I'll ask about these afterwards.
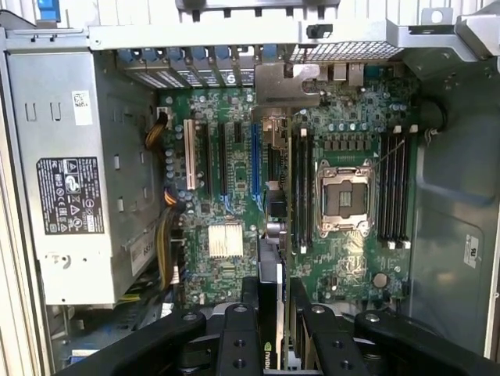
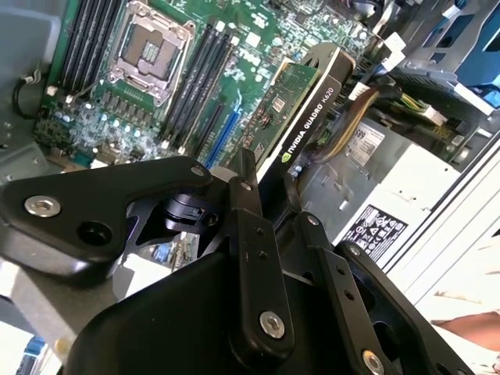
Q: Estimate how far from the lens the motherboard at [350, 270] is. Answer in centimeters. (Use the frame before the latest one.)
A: 41.5 centimeters.
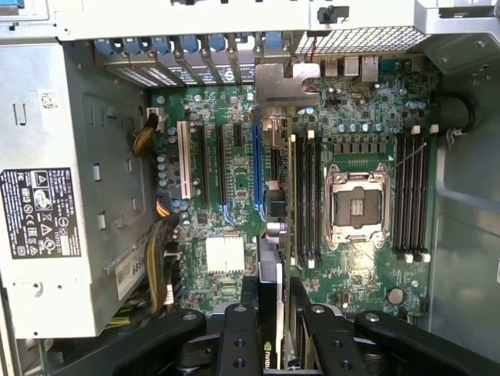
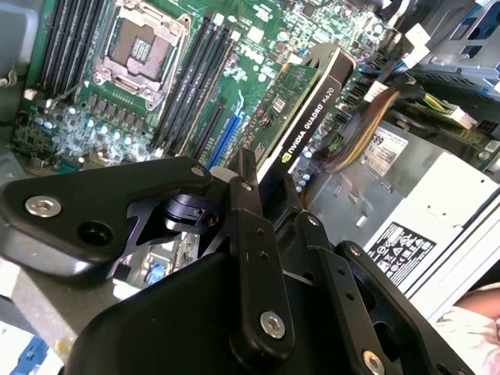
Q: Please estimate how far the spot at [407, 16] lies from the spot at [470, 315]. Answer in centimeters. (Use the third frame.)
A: 29.1 centimeters.
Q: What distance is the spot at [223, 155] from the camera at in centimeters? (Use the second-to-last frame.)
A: 34.8 centimeters.
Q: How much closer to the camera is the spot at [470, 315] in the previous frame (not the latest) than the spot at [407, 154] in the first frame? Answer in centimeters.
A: 8.2 centimeters.
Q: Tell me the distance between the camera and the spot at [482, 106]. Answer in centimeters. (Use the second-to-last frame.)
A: 28.4 centimeters.
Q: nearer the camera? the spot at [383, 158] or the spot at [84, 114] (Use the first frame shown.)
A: The spot at [84, 114].
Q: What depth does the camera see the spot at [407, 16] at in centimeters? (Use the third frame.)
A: 18.7 centimeters.
